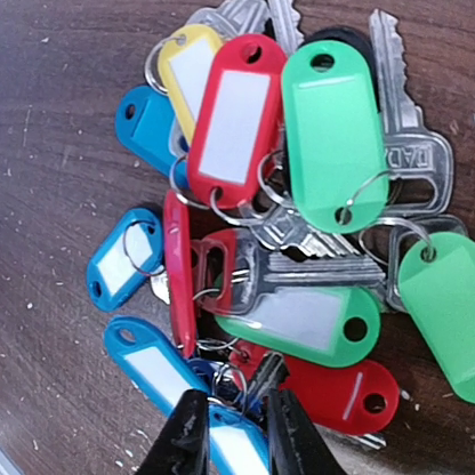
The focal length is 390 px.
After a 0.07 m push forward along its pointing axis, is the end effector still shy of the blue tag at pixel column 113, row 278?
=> No.
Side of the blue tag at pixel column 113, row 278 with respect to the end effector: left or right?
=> Left!
